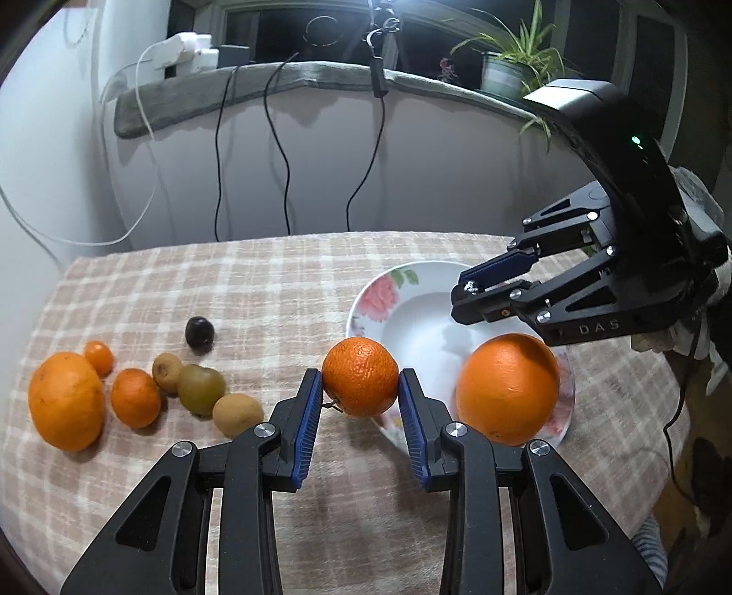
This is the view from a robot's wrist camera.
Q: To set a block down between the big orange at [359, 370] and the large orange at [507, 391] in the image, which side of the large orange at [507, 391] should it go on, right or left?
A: left
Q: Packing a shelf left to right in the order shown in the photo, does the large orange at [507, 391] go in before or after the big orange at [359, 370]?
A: after
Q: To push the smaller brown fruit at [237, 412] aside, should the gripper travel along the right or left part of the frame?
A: left
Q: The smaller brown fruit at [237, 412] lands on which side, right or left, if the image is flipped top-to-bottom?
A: left
